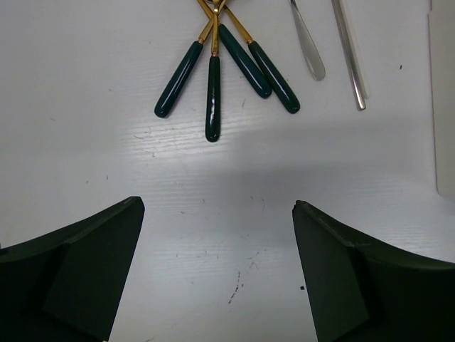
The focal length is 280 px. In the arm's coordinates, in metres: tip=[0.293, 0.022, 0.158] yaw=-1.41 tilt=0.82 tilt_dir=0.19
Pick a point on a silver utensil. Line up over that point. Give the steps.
Silver utensil: pixel (311, 55)
Where the gripper would land: (227, 180)
Offset right in the picture ~ 0.084 m
Offset up in the picture ~ 0.127 m
Picture right, in the arm's axes = (cos(yaw), sin(yaw)) = (cos(-1.41), sin(-1.41)) = (0.160, -0.987)
Picture up, in the arm's axes = (-sin(yaw), cos(yaw)) = (0.987, 0.160)
Move = offset right * picture right + offset up * picture up = 0.084 * (0.160, -0.987) + 0.127 * (0.987, 0.160) = (0.139, -0.063) m
Target = tip + move = (0.293, 0.022) + (0.139, -0.063) = (0.432, -0.041) m
Distance to move = sqrt(0.139**2 + (-0.063)**2) = 0.153 m
Lined up before moving (within 0.02 m)? 0.153 >= 0.02, so no
